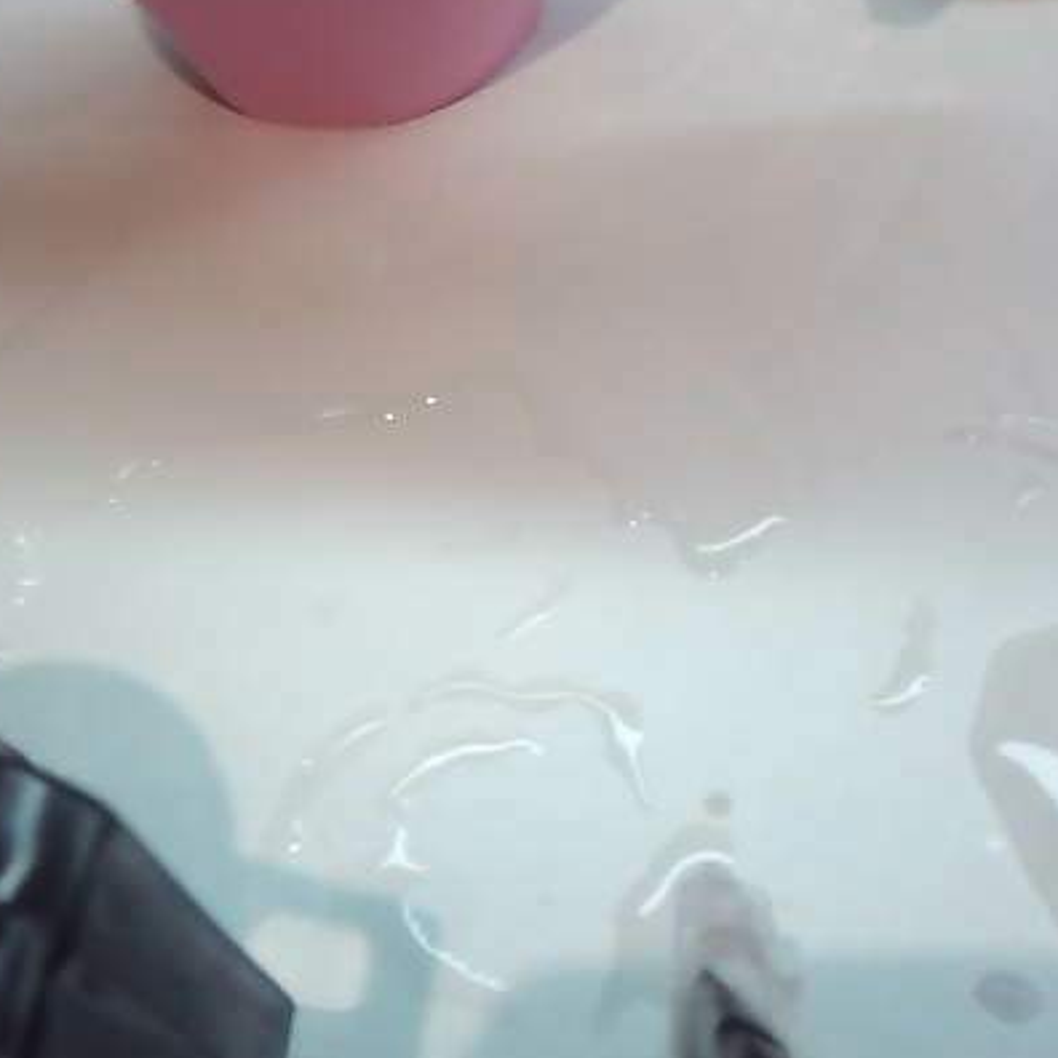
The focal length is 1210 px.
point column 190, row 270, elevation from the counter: 0 millimetres
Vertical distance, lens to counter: 151 millimetres
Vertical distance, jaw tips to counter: 59 millimetres
